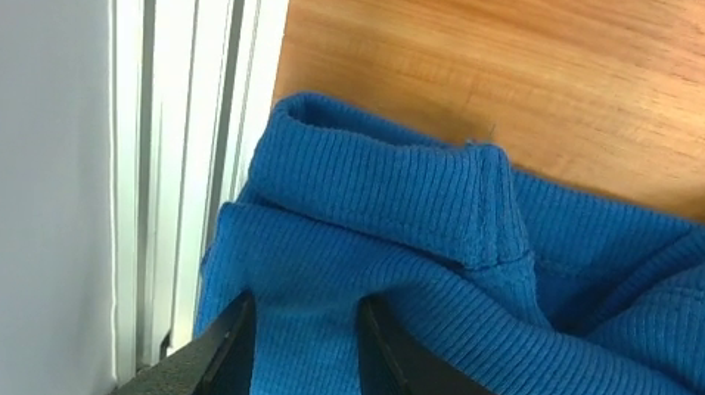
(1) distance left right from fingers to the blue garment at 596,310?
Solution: Right 7.1 centimetres.
